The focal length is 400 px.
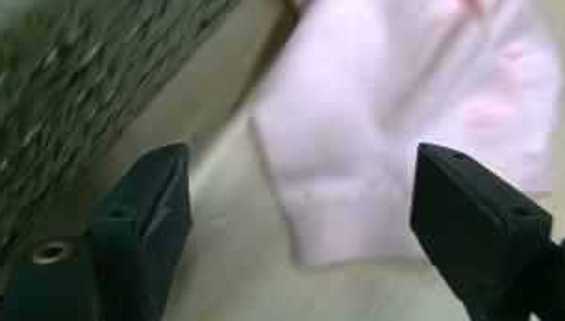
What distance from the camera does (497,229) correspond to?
0.233 ft

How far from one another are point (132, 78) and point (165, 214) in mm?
48

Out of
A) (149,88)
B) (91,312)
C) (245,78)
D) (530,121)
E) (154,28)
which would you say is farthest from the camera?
(530,121)

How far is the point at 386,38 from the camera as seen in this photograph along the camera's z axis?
6.41 inches

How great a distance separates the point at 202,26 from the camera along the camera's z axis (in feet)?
0.43

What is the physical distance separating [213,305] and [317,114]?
74 millimetres

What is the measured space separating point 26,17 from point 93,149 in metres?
0.06

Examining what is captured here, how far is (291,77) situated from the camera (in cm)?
14.9

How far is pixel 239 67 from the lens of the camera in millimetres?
145

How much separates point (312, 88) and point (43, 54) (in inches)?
3.82

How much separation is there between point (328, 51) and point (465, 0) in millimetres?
72

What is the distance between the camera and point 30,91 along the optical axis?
72 mm

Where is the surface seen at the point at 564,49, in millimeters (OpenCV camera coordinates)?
(126, -50, 184)

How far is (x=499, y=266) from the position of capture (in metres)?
0.07

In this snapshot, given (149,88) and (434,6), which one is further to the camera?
(434,6)

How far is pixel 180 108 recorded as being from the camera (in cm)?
13.6

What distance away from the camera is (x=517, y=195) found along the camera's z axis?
7.7cm

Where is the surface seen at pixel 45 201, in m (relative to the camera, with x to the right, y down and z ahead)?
(-0.066, 0.011, 0.108)

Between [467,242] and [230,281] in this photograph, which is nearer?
[467,242]

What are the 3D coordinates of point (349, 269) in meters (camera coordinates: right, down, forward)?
(0.022, 0.037, 0.138)

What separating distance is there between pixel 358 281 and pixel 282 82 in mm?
74

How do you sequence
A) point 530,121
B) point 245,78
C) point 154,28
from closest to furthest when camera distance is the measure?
point 154,28 → point 245,78 → point 530,121
